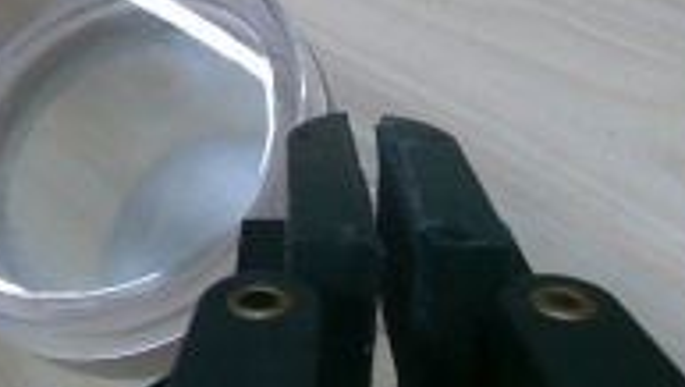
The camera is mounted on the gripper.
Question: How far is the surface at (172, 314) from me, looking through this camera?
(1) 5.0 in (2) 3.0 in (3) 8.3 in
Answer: 1

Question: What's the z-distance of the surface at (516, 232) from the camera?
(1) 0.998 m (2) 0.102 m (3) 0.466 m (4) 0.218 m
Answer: 4

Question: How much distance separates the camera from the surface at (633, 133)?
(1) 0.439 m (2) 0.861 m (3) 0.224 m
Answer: 3

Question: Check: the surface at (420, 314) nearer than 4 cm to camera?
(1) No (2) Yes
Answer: 1

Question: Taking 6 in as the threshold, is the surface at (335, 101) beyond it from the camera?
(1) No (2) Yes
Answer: 2

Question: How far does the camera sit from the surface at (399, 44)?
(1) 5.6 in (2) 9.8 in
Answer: 2

